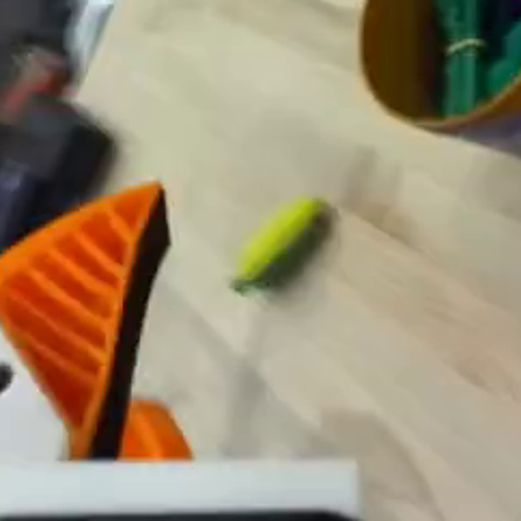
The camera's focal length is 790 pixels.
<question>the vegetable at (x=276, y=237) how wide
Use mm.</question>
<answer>46 millimeters</answer>
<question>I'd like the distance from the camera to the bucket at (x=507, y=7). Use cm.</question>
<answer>44.8 centimeters</answer>
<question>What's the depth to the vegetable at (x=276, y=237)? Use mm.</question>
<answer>570 millimeters</answer>
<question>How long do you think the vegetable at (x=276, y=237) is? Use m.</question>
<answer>0.093 meters</answer>
